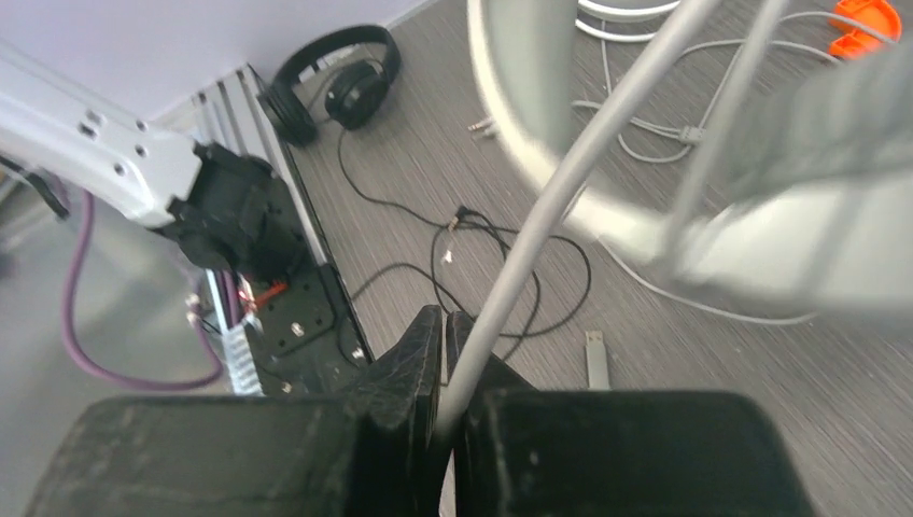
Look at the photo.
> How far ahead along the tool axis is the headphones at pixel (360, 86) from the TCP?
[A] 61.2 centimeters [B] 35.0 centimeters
B
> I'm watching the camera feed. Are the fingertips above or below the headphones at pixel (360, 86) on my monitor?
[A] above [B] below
B
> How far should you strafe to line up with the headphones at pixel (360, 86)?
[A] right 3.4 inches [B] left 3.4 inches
B
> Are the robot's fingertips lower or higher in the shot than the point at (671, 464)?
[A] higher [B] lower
A
